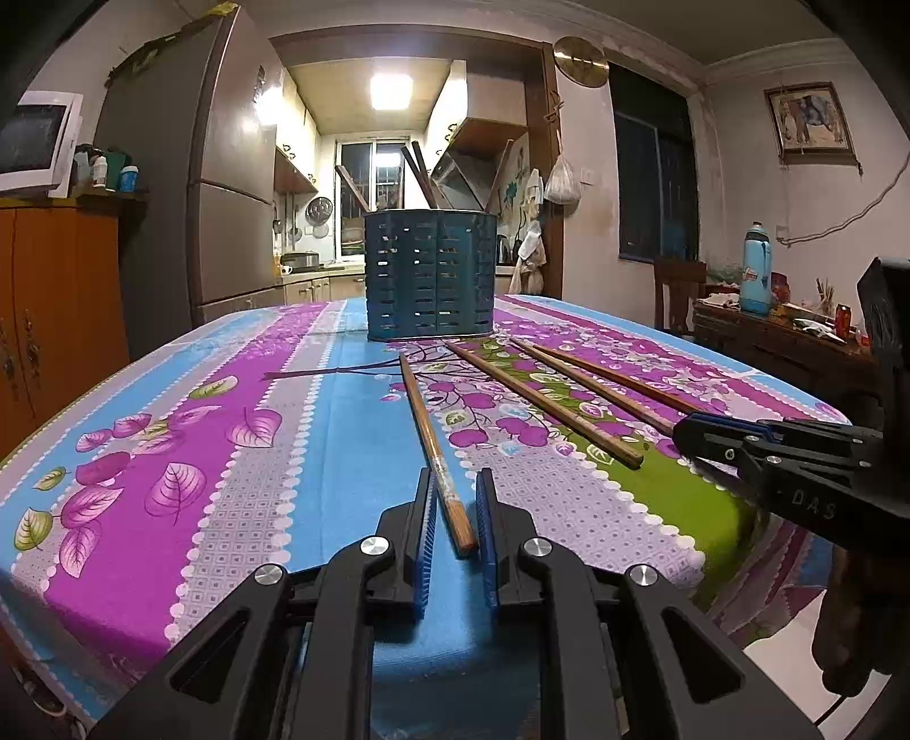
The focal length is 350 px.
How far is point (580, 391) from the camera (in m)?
0.238
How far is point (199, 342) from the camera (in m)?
0.409
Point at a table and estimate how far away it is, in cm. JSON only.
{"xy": [171, 456], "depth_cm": 14.3}
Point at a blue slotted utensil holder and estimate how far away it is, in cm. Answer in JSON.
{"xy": [430, 275], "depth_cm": 35.4}
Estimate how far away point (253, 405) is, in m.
0.209
